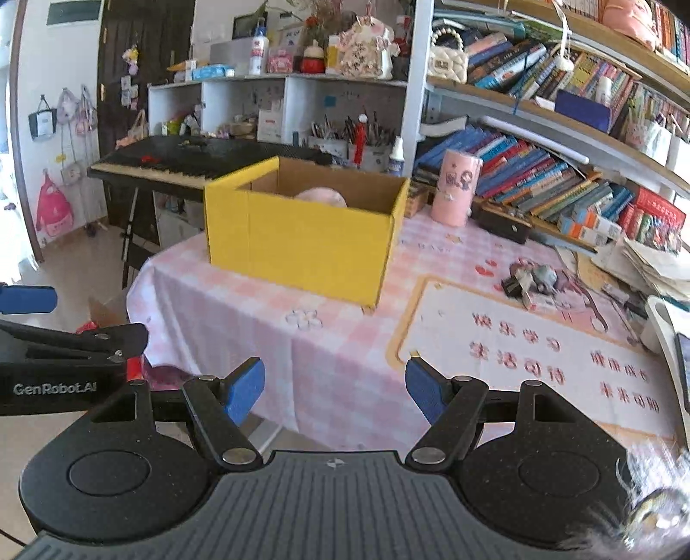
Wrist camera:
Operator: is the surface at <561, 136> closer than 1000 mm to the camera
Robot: yes
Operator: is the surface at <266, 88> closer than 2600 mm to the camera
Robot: yes
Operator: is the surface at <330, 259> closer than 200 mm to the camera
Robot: no
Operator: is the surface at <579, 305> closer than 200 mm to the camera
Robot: no
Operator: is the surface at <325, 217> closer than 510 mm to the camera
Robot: yes
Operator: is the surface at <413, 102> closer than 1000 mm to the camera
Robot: yes
